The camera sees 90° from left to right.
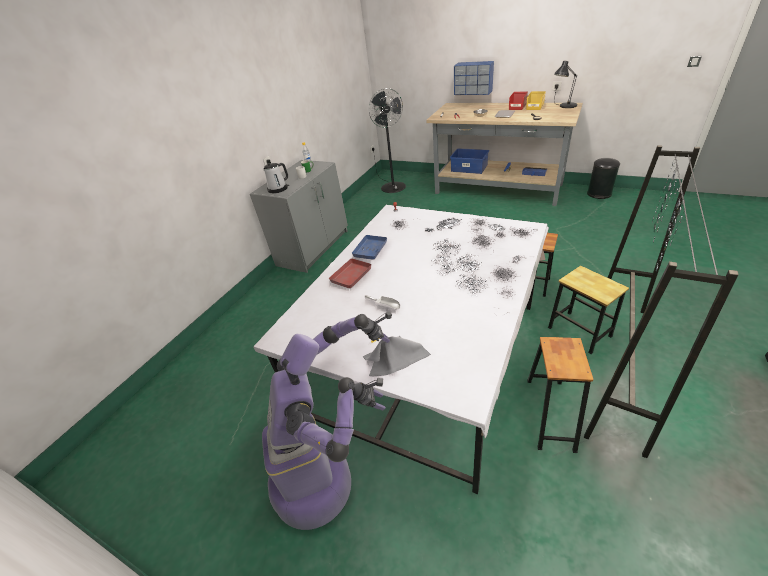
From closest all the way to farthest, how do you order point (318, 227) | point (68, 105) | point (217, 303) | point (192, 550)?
point (192, 550)
point (68, 105)
point (217, 303)
point (318, 227)

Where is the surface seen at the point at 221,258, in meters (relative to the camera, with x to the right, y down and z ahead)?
(-1.405, -0.255, 3.341)

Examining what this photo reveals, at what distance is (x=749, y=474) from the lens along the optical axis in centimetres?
195.7

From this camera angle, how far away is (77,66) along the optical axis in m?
2.17

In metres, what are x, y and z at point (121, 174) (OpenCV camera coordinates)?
(-1.691, -0.731, 2.489)

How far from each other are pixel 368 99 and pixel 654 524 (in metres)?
4.95

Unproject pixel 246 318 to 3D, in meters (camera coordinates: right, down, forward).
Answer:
(-1.200, 0.266, 3.370)

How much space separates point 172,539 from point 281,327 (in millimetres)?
1244

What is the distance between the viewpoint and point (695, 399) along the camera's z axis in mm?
2303

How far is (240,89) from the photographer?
317.8 centimetres

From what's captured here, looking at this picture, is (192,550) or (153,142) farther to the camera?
(153,142)

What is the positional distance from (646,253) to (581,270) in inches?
49.21

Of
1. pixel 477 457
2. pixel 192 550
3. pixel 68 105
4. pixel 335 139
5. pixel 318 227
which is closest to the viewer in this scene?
pixel 477 457

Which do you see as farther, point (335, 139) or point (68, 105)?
point (335, 139)

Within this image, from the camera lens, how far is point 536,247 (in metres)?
2.42

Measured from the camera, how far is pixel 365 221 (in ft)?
14.66

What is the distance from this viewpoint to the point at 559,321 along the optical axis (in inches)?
114.70

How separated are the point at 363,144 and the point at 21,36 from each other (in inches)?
139.22

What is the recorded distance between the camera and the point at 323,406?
2.57 metres

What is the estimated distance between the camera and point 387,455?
2258mm

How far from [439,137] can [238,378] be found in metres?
3.80

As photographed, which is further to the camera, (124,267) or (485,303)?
(124,267)

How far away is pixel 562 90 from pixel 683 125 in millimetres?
1203
